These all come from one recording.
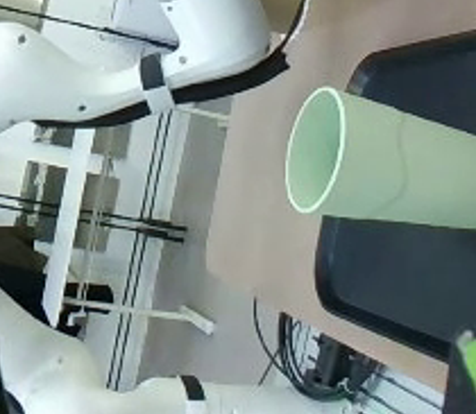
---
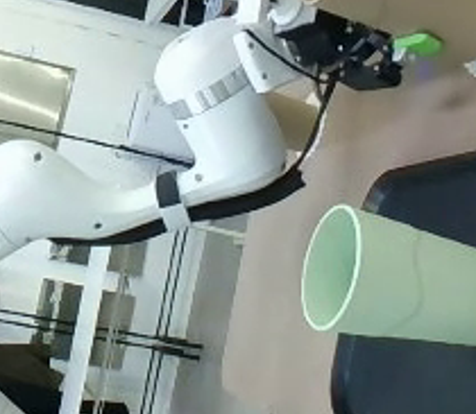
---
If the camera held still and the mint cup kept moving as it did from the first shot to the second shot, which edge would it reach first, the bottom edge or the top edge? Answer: The bottom edge
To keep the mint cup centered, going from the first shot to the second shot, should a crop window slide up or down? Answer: Down
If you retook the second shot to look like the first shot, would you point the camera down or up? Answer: Down
